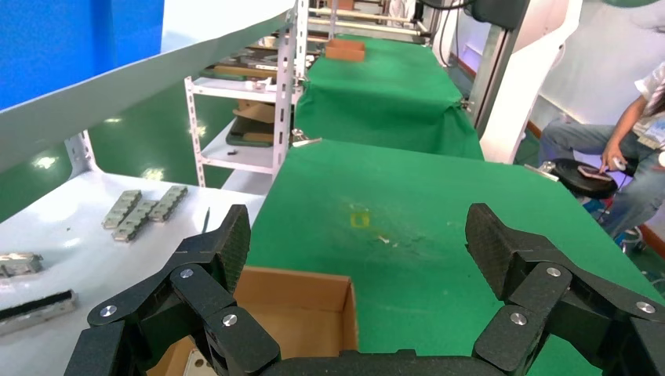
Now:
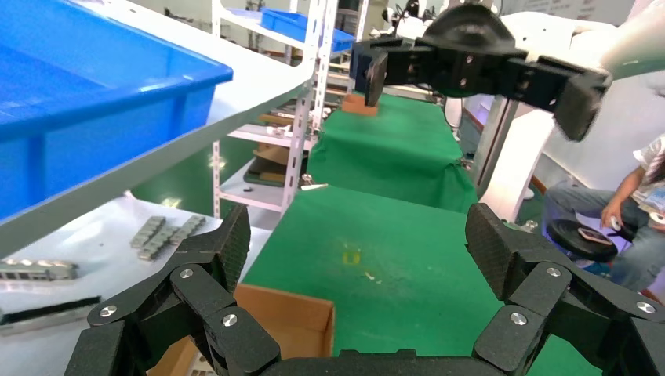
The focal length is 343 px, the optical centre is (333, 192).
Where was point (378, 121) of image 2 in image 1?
[366, 66]
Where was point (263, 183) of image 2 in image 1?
[249, 145]
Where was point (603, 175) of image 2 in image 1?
[597, 111]
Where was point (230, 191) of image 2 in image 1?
[214, 156]
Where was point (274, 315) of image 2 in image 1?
[281, 298]
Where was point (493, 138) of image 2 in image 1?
[490, 76]
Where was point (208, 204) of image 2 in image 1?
[192, 172]
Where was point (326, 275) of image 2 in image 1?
[334, 242]
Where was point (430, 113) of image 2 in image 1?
[421, 55]
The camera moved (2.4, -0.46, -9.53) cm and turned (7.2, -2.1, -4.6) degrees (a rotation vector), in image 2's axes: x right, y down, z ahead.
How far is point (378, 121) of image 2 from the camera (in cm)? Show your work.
In image 1: (366, 66)
Lens distortion: small
With the camera's turn undone = (366, 66) rotated by (-7.2, 2.1, 4.6) degrees = (385, 116)
Disparity in x = 385 − 378 = 7 px, too small to triangulate
Depth by eye ≈ 161.1 cm
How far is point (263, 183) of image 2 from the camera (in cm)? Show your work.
In image 1: (249, 145)
Lens distortion: small
With the camera's turn undone = (249, 145) rotated by (-7.2, 2.1, 4.6) degrees = (265, 183)
Disparity in x = 265 − 263 = 2 px, too small to triangulate
Depth by eye ≈ 177.8 cm
